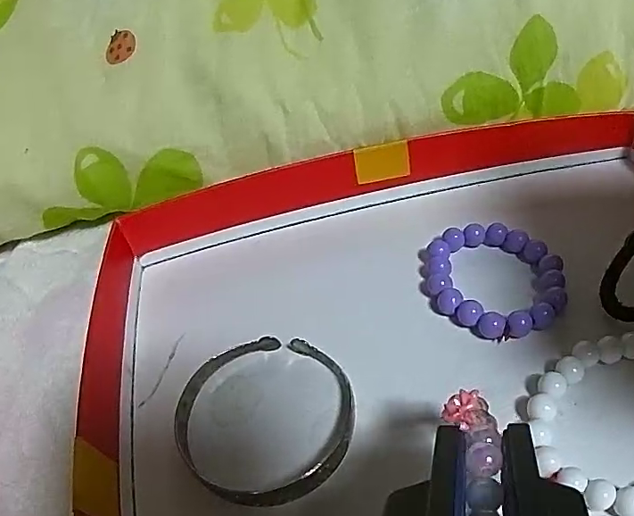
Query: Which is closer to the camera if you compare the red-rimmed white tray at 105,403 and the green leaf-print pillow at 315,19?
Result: Comparing the red-rimmed white tray at 105,403 and the green leaf-print pillow at 315,19, the smaller distance from the camera belongs to the red-rimmed white tray.
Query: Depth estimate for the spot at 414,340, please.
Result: From the lens, the spot at 414,340 is about 191 millimeters away.
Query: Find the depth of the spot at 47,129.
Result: Relative to the camera, the spot at 47,129 sits at a depth of 265 millimeters.
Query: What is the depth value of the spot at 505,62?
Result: Seen from the camera, the spot at 505,62 lies at a depth of 269 millimeters.
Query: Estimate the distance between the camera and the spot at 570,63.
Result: The spot at 570,63 appears at a camera distance of 270 millimeters.
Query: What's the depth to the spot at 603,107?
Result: The image puts the spot at 603,107 at a depth of 286 millimeters.
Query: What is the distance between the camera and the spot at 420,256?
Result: The range from the camera to the spot at 420,256 is 220 millimeters.
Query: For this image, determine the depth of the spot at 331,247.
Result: Measured from the camera, the spot at 331,247 is 232 millimeters away.
